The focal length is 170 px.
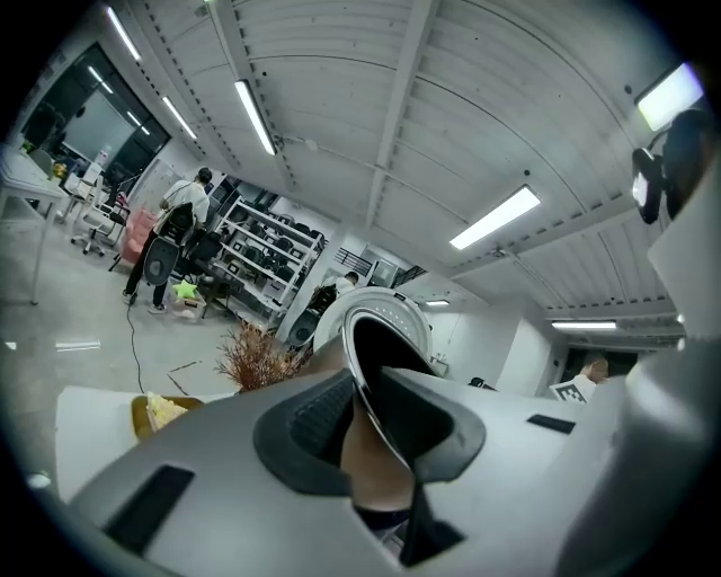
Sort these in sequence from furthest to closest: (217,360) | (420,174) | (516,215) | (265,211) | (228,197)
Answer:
1. (228,197)
2. (265,211)
3. (420,174)
4. (217,360)
5. (516,215)

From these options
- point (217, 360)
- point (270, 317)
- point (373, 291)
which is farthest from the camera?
point (270, 317)

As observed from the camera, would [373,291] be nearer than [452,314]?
Yes

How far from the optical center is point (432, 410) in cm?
6.4

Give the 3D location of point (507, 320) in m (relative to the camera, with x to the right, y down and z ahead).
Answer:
(2.813, 0.661, 2.757)

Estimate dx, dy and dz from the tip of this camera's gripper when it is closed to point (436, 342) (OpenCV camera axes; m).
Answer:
(2.059, 1.533, 4.476)

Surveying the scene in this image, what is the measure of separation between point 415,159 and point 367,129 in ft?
2.06

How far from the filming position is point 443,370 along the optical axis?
141.86 inches

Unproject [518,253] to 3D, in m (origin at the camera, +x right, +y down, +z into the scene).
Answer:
(1.946, -0.435, 1.702)

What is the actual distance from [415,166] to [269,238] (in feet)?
8.84

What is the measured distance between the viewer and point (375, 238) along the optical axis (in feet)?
10.92

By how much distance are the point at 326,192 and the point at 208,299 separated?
2738 mm

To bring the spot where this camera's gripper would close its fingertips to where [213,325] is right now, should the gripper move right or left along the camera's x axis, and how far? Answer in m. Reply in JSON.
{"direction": "left", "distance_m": 2.046}

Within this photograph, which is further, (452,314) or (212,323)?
(452,314)

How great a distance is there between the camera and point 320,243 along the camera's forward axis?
2.91 meters

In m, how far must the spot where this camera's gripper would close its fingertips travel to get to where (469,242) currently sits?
2.21

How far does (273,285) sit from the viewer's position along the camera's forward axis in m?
2.57

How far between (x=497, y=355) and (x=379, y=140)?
391.3cm

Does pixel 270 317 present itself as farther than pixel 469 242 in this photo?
Yes

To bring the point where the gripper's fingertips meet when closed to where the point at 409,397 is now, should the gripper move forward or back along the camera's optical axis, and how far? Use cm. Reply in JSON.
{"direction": "back", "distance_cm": 3.5}

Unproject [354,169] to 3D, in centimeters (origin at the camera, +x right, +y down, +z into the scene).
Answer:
(-15.5, -170.9, 217.9)

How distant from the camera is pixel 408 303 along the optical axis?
387 mm

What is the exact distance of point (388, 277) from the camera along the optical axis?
522.7 centimetres

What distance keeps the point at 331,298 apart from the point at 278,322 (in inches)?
60.65

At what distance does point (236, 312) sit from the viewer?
92.46 inches

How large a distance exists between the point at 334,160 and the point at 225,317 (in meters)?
2.92

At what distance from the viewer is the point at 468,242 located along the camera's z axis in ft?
6.05
